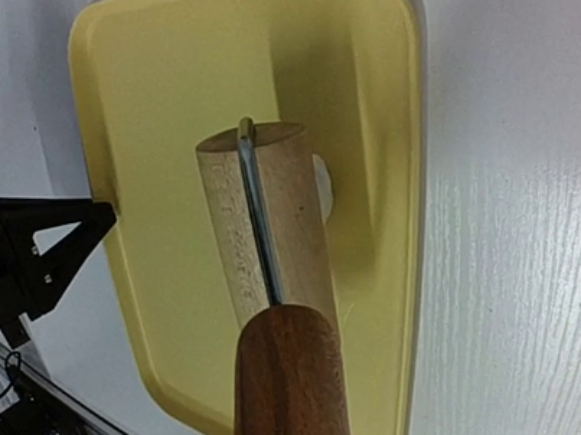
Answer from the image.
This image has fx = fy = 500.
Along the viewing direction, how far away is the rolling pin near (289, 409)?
9.8 centimetres from the camera.
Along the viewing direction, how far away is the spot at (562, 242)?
16.9 centimetres from the camera.
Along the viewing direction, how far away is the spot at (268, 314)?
13.0 centimetres from the camera.
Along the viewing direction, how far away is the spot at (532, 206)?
17.2 centimetres from the camera.
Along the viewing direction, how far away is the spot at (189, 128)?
25.8 centimetres from the camera.
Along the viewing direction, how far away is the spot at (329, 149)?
21.4 centimetres from the camera.
